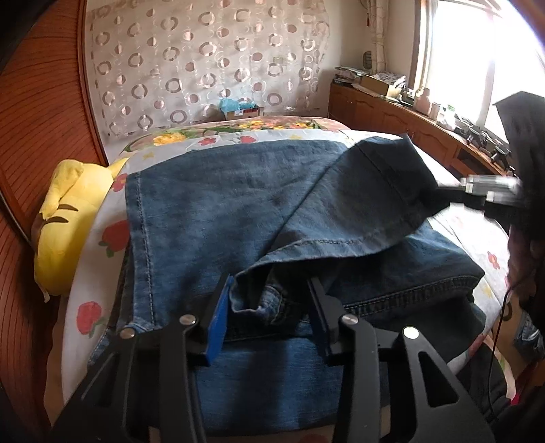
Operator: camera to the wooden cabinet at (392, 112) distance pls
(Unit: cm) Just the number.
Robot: 126.0
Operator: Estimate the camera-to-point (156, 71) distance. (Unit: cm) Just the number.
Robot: 123.3
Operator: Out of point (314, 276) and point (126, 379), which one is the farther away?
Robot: point (314, 276)
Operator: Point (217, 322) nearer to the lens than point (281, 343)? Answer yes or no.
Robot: yes
